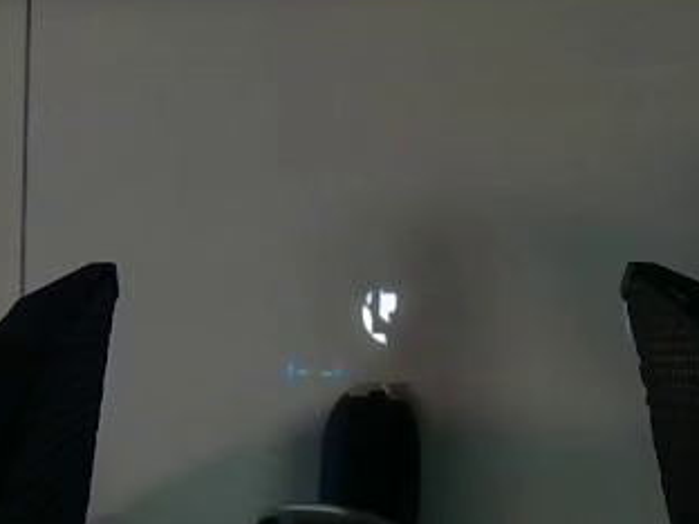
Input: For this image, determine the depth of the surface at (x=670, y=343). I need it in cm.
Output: 10.5 centimeters
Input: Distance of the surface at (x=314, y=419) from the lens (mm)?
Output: 629 millimeters
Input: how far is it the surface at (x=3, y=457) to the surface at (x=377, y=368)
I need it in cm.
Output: 56.7 centimeters
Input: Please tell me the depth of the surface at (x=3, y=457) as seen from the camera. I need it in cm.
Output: 7.6 centimeters
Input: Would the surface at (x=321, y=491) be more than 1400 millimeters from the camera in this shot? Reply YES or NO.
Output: NO
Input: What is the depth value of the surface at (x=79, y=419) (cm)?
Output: 9.4 centimeters
